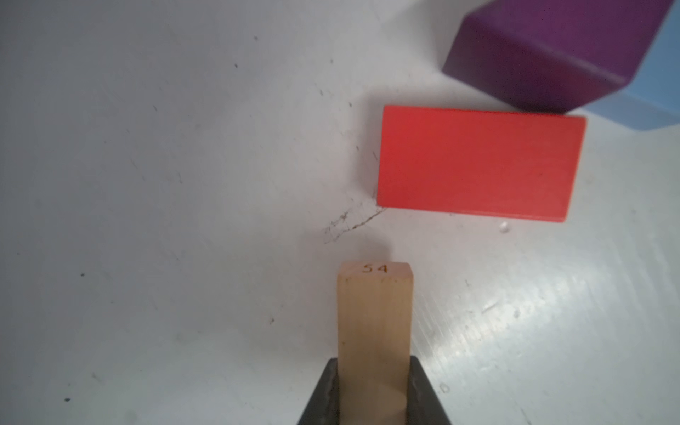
1. Would moving the gripper leftward in the image take it from the plain tan block at pixel (372,317) toward the red block at pixel (478,163)?
No.
2. Counting pixel columns from the left edge, does the red block at pixel (478,163) sit in a lower-numbered column than the plain tan block at pixel (372,317)?
No.
3. Suppose the image is mirrored top-to-bottom; is the plain tan block at pixel (372,317) then positioned lower in it than the red block at pixel (478,163)?
No.
